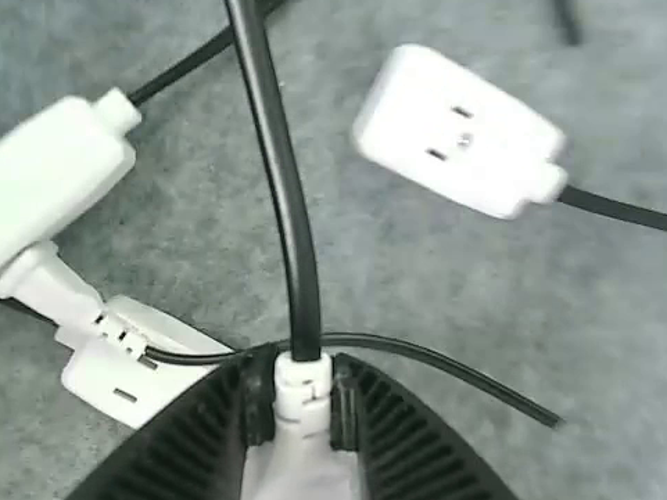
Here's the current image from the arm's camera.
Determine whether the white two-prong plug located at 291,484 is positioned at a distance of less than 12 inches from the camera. Yes.
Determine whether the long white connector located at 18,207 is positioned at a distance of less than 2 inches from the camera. No.
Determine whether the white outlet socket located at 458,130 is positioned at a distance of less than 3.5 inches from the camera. No.
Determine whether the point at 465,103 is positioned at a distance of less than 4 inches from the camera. No.
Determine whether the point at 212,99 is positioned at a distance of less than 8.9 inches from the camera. Yes.
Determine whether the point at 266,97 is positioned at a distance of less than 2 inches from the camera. No.
